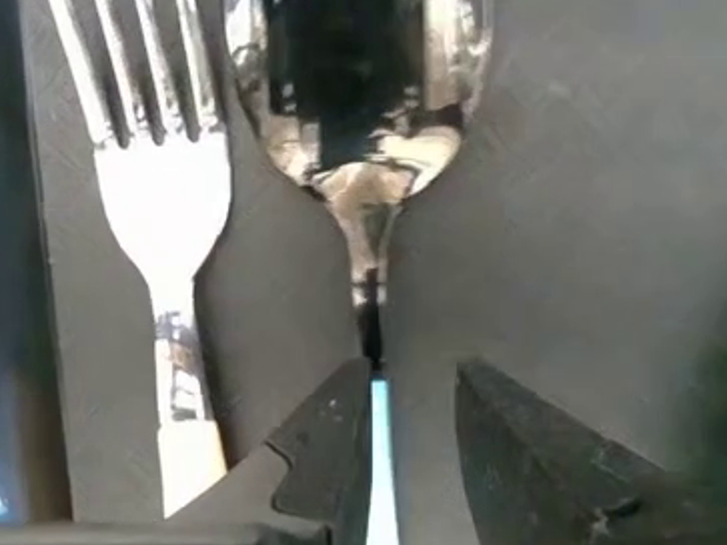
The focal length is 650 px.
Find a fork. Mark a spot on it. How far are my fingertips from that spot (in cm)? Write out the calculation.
Where the fingertips would meet: at (410, 394), depth ≈ 11.0 cm
Fork: at (165, 177), depth ≈ 12.0 cm
Ahead = object depth - fingertip depth = 12.0 - 11.0 = 1.0 cm
Right of the fingertips ≈ -4.4 cm
Down from the fingertips ≈ -3.8 cm
Straight-line distance = sqrt(ahead^2 + right^2 + down^2) = sqrt(1.0^2 + (-4.4)^2 + (-3.8)^2) = 5.9 cm
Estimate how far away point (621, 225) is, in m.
0.122
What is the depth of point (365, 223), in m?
0.114
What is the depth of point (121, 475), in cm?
13.6
